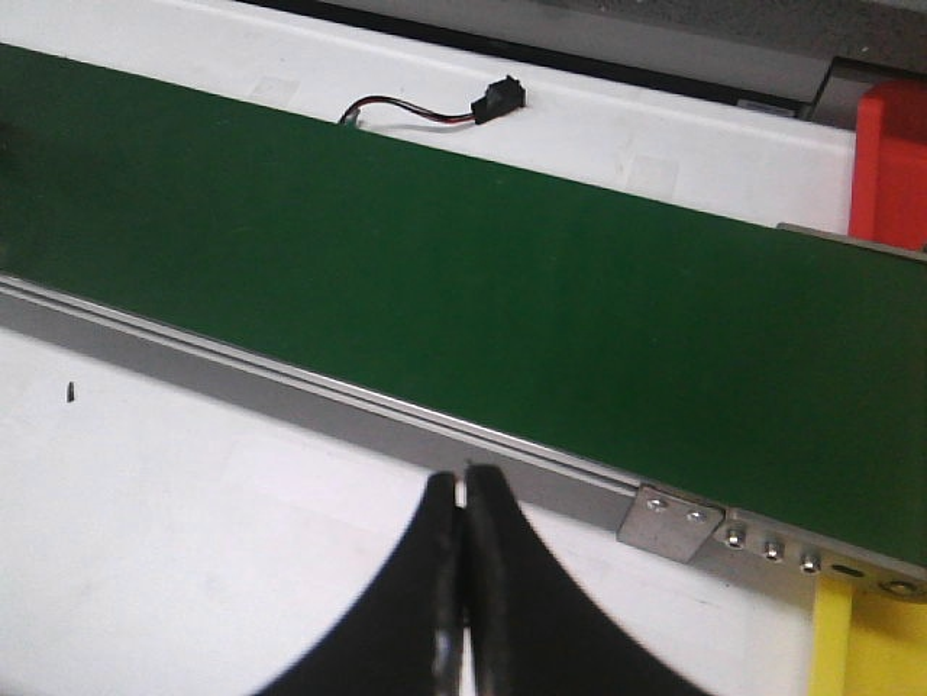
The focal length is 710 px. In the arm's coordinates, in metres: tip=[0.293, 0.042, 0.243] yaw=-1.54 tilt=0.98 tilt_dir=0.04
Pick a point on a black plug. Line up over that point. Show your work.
Black plug: pixel (496, 99)
Where the gripper would land: (482, 694)
Offset right in the picture ~ 0.019 m
Offset up in the picture ~ 0.378 m
Picture right, in the arm's axes = (cos(yaw), sin(yaw)) = (cos(-1.54), sin(-1.54)) = (0.031, -1.000)
Picture up, in the arm's axes = (-sin(yaw), cos(yaw)) = (1.000, 0.031)
Move = offset right * picture right + offset up * picture up = 0.019 * (0.031, -1.000) + 0.378 * (1.000, 0.031) = (0.379, -0.007) m
Target = tip + move = (0.293, 0.042) + (0.379, -0.007) = (0.672, 0.035) m
Distance to move = sqrt(0.379**2 + (-0.007)**2) = 0.379 m
Lined up before the move (within 0.02 m)? 0.379 >= 0.02, so no
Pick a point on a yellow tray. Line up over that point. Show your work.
Yellow tray: pixel (868, 644)
Where the gripper would land: (482, 694)
Offset right in the picture ~ 0.168 m
Offset up in the picture ~ 0.027 m
Picture right, in the arm's axes = (cos(yaw), sin(yaw)) = (cos(-1.54), sin(-1.54)) = (0.031, -1.000)
Picture up, in the arm's axes = (-sin(yaw), cos(yaw)) = (1.000, 0.031)
Move = offset right * picture right + offset up * picture up = 0.168 * (0.031, -1.000) + 0.027 * (1.000, 0.031) = (0.032, -0.167) m
Target = tip + move = (0.293, 0.042) + (0.032, -0.167) = (0.325, -0.125) m
Distance to move = sqrt(0.032**2 + (-0.167)**2) = 0.170 m
Lined up before the move (within 0.02 m)? 0.170 >= 0.02, so no
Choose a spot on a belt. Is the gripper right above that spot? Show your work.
Belt: pixel (436, 277)
Where the gripper would land: (482, 694)
Offset right in the picture ~ -0.018 m
Offset up in the picture ~ 0.178 m
Picture right, in the arm's axes = (cos(yaw), sin(yaw)) = (cos(-1.54), sin(-1.54)) = (0.031, -1.000)
Picture up, in the arm's axes = (-sin(yaw), cos(yaw)) = (1.000, 0.031)
Move = offset right * picture right + offset up * picture up = -0.018 * (0.031, -1.000) + 0.178 * (1.000, 0.031) = (0.177, 0.024) m
Target = tip + move = (0.293, 0.042) + (0.177, 0.024) = (0.470, 0.066) m
Distance to move = sqrt(0.177**2 + 0.024**2) = 0.179 m
Lined up (within 0.02 m)? 0.179 >= 0.02, so no
